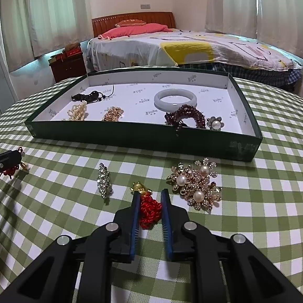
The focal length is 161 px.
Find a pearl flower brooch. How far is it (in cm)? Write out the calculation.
Pixel: (194, 183)
Edges: (172, 191), (216, 183)
Apparent span = √((216 - 172)² + (191 - 183)²) = 45 px
Physical span ≈ 3.8 cm
Depth = focal length × physical span / apparent span = 161 × 3.8 / 45 = 13.6 cm
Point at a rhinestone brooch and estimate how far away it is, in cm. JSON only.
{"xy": [104, 181], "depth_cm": 13.8}
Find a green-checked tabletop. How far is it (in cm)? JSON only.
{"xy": [286, 186], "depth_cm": 11.9}
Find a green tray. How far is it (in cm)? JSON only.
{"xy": [145, 138], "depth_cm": 16.1}
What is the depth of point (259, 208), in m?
0.112
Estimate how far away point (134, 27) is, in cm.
154.5
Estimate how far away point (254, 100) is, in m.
0.251
